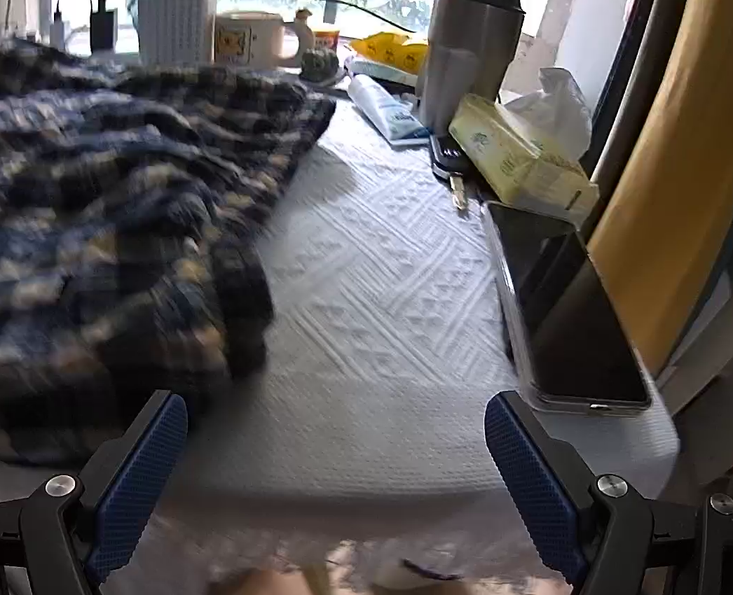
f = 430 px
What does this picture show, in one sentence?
It shows a gripper's two jaws in front of a table with a white textured cover, holding a dark plaid fabric, a phone and various small household items.
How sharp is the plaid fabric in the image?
Somewhat blurry
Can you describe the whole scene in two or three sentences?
A table with a white patterned cover stands near a window, with a rumpled dark plaid fabric on the left and a smartphone on the right. Behind the phone are a key, a pack of tissues, a tube and a metal tumbler, with a mug and other items further back. A yellow-orange curtain hangs on the right, and two gripper jaws with blue pads are at the bottom.
How much distance separates the camera from the point at (176,23)? Give it in cm.
41.6
What's the distance from my viewpoint to the steel tumbler at (472,47)? Give it in cm.
32.5
The tissue box at (522,159) or the point at (45,220): which one is nearer the camera?
point at (45,220)
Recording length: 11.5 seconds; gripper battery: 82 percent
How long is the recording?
The recording is 11.5 seconds long.
